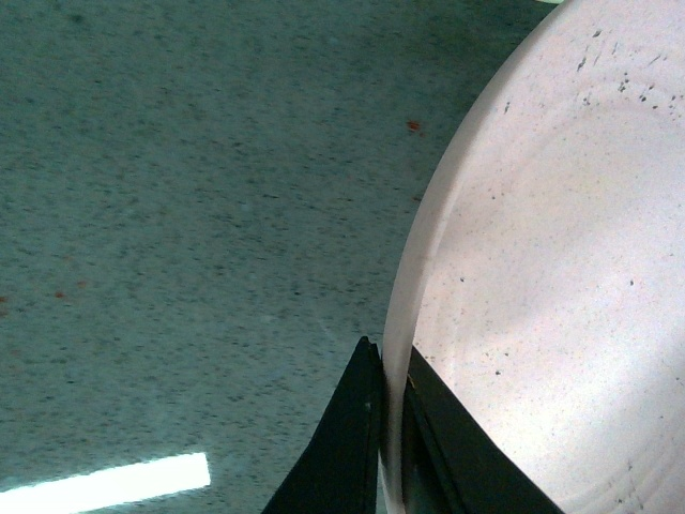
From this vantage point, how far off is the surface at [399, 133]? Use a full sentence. In camera coordinates, the surface at [399, 133] has a depth of 25.3 centimetres.
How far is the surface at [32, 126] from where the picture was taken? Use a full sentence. Seen from the camera, the surface at [32, 126] lies at a depth of 22.5 centimetres.
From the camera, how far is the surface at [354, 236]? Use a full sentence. The z-distance from the camera to the surface at [354, 236] is 25.2 centimetres.
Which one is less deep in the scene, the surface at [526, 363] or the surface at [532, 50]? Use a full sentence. Between the surface at [526, 363] and the surface at [532, 50], the one that comes first in depth is the surface at [532, 50].
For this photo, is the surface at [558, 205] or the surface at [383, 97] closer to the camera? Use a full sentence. When the surface at [558, 205] and the surface at [383, 97] are compared by distance to the camera, the closer is the surface at [558, 205].
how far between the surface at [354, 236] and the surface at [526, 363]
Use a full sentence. A string stretched from the surface at [354, 236] to the surface at [526, 363] would measure 13.9 centimetres.
